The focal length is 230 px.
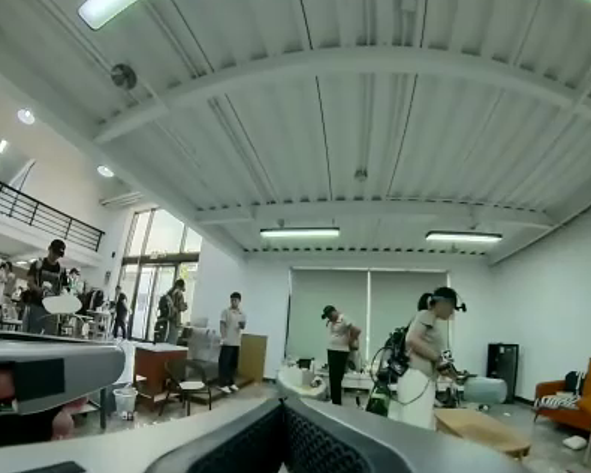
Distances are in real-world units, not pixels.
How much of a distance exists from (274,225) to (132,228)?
532.5cm

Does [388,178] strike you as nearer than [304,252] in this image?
Yes

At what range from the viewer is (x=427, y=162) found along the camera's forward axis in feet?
7.461

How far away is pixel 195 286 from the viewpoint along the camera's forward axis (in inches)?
201.02

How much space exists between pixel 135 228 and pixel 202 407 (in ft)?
20.060

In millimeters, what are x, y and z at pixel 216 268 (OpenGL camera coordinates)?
(-1908, -730, -5205)

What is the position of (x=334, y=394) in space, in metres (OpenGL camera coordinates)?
(0.618, -2.329, -2.822)

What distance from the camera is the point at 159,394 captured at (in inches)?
78.15

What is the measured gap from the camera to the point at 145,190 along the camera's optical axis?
8.396 ft

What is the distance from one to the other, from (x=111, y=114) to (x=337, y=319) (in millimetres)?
3790

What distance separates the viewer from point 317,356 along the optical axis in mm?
4226

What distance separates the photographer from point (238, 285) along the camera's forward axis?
4966 mm

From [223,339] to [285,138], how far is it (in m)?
2.838

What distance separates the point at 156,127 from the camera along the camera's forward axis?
6.587 ft

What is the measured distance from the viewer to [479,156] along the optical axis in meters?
2.009

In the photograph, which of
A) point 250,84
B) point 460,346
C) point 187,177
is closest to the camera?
point 250,84

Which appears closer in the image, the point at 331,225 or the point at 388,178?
the point at 388,178

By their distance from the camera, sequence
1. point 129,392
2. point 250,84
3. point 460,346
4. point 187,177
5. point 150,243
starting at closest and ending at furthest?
point 250,84 → point 129,392 → point 187,177 → point 460,346 → point 150,243

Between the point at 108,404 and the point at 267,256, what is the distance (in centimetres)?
403.2

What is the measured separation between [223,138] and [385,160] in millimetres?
1668

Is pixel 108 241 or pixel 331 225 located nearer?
pixel 331 225

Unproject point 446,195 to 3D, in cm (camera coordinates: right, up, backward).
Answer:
(195.1, 60.6, -271.6)

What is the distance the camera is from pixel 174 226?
5926 millimetres
